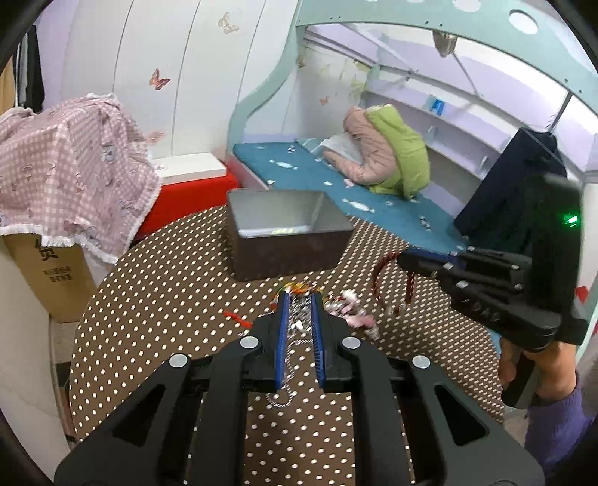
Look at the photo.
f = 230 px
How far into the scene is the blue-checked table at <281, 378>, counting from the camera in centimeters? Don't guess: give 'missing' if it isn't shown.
missing
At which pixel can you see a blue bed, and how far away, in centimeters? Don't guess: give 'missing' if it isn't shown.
<372, 197>, 126.4 centimeters
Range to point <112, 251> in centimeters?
58.3 centimeters
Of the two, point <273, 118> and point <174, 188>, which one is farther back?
point <273, 118>
